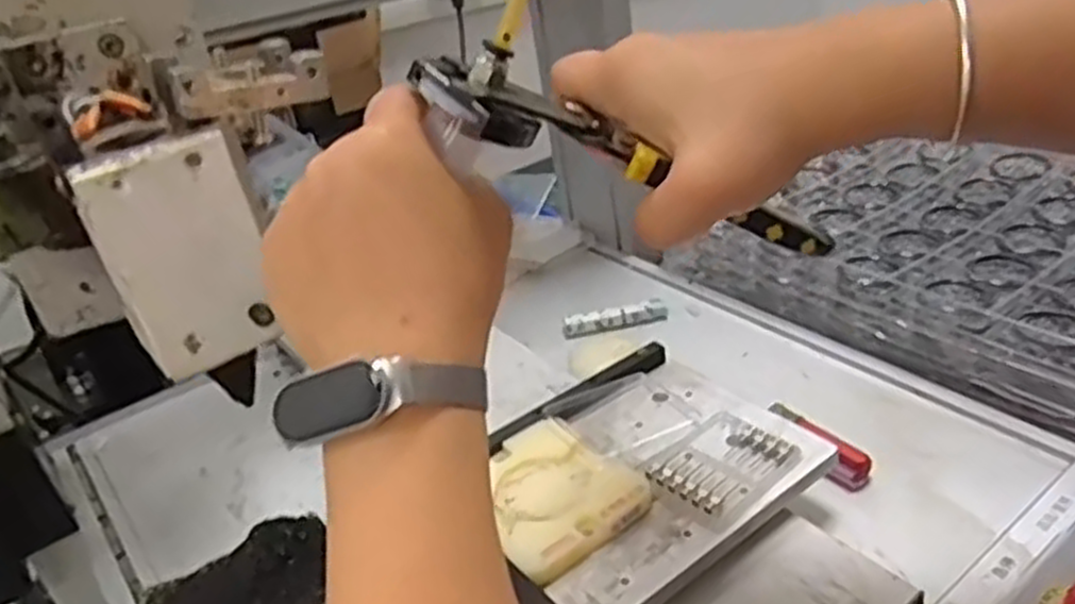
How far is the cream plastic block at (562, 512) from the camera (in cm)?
42.7
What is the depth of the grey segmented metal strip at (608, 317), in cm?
64.5
